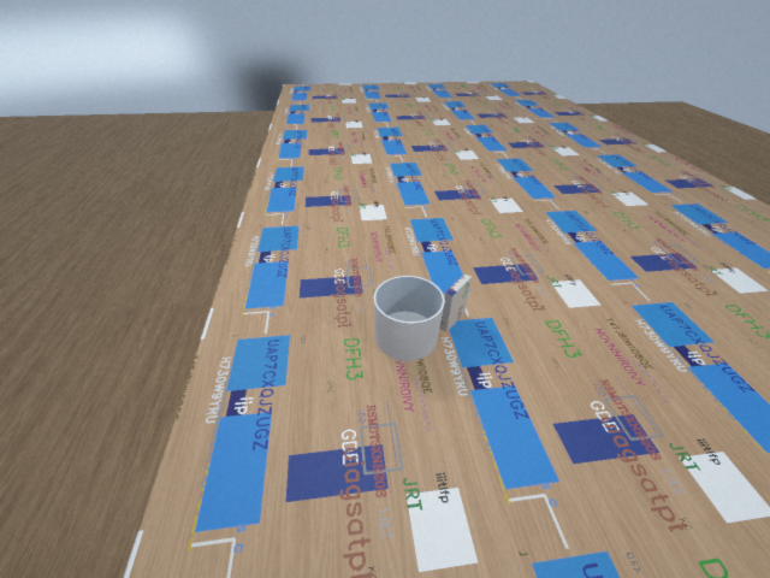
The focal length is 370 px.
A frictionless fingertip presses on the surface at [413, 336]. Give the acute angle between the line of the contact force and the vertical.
About 88 degrees.
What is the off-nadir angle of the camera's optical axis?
About 49 degrees.
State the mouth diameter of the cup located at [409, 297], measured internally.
About 7 cm.
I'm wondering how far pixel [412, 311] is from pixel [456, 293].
About 7 cm.
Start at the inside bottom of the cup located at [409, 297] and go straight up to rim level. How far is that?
About 5 cm.
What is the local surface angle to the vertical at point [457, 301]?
About 1 degree.
